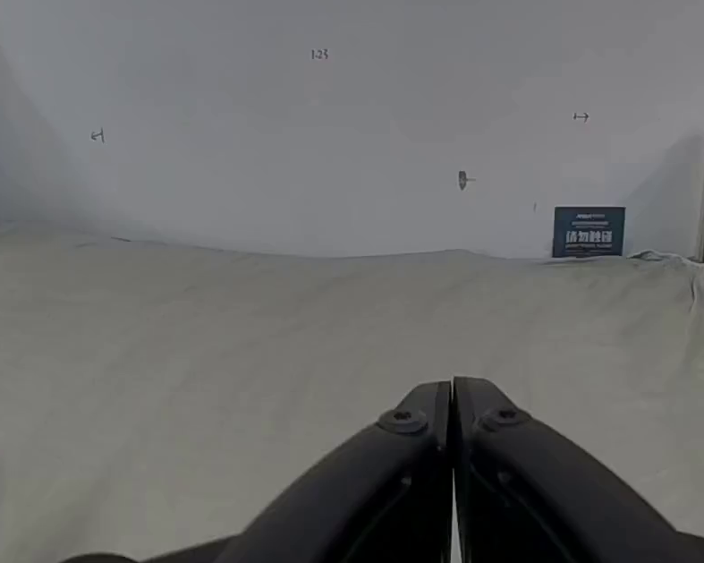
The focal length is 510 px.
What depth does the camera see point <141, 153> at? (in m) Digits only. 1.27
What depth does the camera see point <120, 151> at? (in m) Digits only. 1.28
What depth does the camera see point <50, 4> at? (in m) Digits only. 1.18
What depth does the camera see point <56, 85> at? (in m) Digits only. 1.26
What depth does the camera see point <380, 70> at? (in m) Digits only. 1.08
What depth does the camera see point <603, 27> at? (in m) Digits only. 0.94
